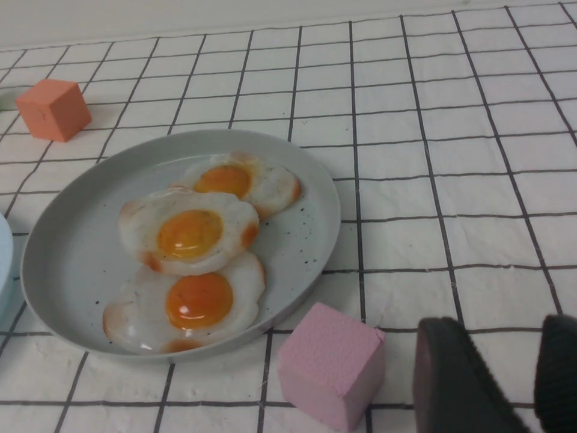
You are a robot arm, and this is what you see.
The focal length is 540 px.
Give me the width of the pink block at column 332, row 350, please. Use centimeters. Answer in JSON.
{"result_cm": 4.6}
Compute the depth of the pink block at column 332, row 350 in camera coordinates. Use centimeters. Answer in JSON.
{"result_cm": 23.0}
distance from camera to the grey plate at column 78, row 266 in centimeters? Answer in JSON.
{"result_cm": 33.3}
